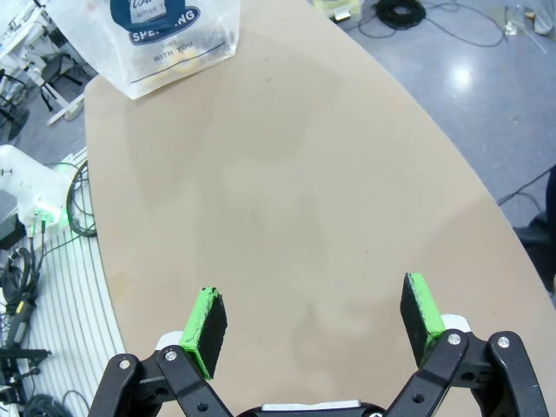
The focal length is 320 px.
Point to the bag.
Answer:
[152,36]

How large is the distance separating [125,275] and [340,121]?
448mm

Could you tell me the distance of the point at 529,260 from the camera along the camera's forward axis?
1.093ft

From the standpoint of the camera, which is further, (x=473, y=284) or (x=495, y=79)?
(x=495, y=79)

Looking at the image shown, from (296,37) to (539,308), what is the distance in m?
0.668

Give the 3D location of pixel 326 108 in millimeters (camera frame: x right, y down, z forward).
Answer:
(91, -187, 516)

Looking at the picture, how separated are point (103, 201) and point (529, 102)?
5.848 ft

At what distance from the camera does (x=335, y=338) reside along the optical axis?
378 millimetres

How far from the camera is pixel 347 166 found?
0.466m

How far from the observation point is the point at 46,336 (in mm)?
653

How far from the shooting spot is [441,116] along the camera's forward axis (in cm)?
123.5

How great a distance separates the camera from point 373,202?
432mm

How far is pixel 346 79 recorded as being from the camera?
0.530 m

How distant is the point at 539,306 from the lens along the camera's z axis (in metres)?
0.306

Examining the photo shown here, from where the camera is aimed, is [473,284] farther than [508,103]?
No

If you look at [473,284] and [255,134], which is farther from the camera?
[255,134]

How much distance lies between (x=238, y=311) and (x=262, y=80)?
429 millimetres

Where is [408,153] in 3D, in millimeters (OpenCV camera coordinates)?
(205, -97, 444)
